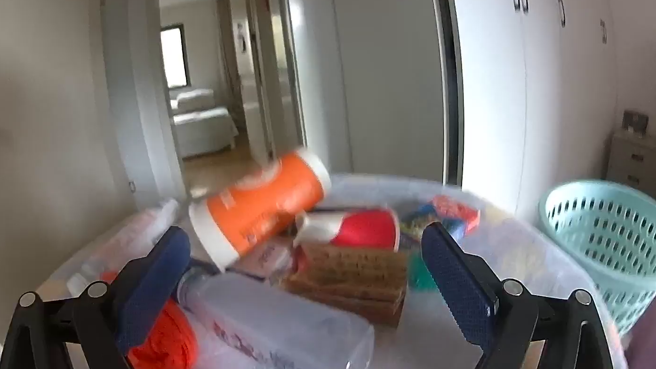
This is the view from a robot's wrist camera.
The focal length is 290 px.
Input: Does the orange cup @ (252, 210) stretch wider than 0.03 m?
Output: yes
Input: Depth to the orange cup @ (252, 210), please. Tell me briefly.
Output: Approximately 0.224 m.
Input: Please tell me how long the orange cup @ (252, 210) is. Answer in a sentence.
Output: I'd put the orange cup @ (252, 210) at 0.121 m.
